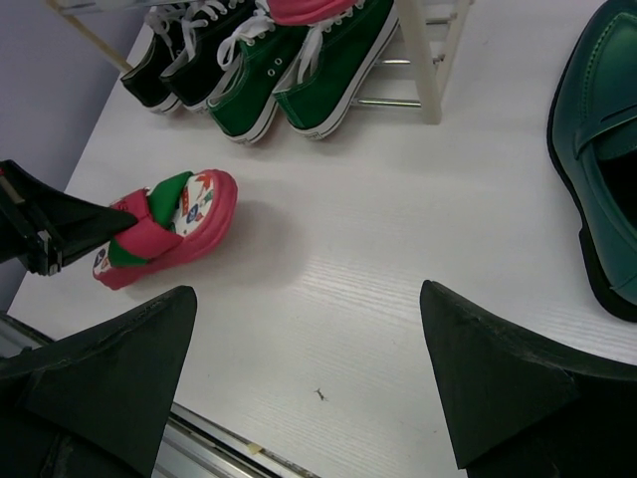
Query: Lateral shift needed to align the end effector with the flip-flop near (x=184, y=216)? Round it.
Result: To line the gripper up with the flip-flop near (x=184, y=216), it needs to move 5 inches left.
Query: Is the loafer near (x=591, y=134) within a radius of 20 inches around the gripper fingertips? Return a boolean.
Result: True
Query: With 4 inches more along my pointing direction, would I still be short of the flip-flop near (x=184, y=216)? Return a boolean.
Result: True
